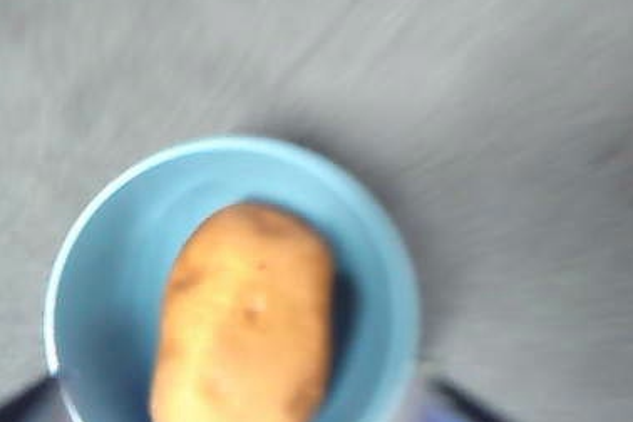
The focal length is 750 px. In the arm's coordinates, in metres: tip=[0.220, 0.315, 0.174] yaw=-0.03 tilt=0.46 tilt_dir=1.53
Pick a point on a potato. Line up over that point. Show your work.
Potato: at (245, 344)
Going straight down, the gripper lands at: (246, 352)
Gap right in the picture ~ 0.000 m
Gap up in the picture ~ 0.002 m
Picture right, in the arm's axes = (cos(yaw), sin(yaw)) = (cos(-0.03), sin(-0.03)) = (1.000, -0.030)
Picture up, in the arm's axes = (-sin(yaw), cos(yaw)) = (0.030, 1.000)
Move = gap right * picture right + gap up * picture up = 0.000 * (1.000, -0.030) + 0.002 * (0.030, 1.000) = (0.000, 0.002) m
New position = tip + move = (0.220, 0.315) + (0.000, 0.002) = (0.220, 0.317) m
Length of the move = sqrt(0.000**2 + 0.002**2) = 0.002 m
Lined up to begin with (within 0.02 m)? 0.002 < 0.02, so yes
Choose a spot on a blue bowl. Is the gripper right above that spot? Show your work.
Blue bowl: at (123, 245)
Going straight down, the gripper lands at: (246, 352)
Gap right in the picture ~ -0.044 m
Gap up in the picture ~ 0.036 m
Picture right, in the arm's axes = (cos(yaw), sin(yaw)) = (cos(-0.03), sin(-0.03)) = (1.000, -0.030)
Picture up, in the arm's axes = (-sin(yaw), cos(yaw)) = (0.030, 1.000)
Move = gap right * picture right + gap up * picture up = -0.044 * (1.000, -0.030) + 0.036 * (0.030, 1.000) = (-0.043, 0.037) m
New position = tip + move = (0.220, 0.315) + (-0.043, 0.037) = (0.177, 0.352) m
Length of the move = sqrt((-0.043)**2 + 0.037**2) = 0.057 m
Lined up (within 0.02 m)? 0.057 >= 0.02, so no
